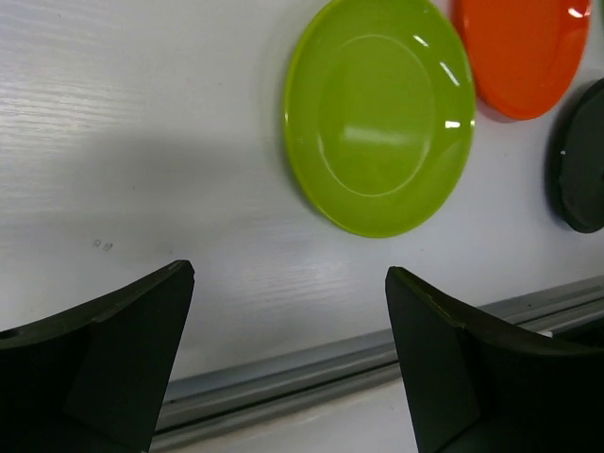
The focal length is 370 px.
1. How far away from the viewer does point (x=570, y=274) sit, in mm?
407 mm.
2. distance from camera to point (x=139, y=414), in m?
0.105 m.
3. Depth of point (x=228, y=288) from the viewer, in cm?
21.7 cm.
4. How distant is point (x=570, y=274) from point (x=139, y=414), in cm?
45.8 cm.
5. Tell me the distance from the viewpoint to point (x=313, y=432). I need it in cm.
26.1 cm.
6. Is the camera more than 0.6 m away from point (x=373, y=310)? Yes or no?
No.
